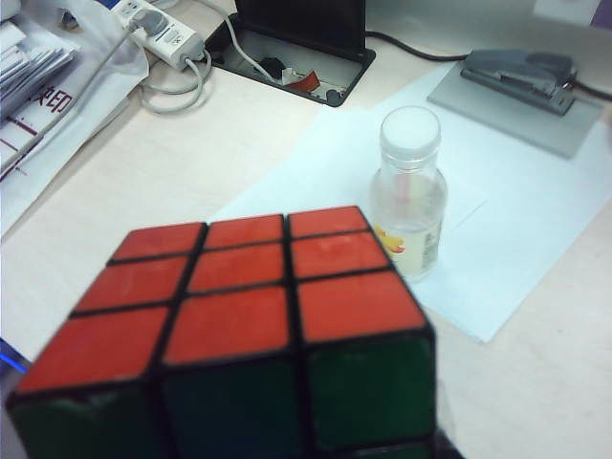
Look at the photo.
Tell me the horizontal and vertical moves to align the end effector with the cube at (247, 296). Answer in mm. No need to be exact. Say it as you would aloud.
Three millimetres left / thirty-one millimetres up.
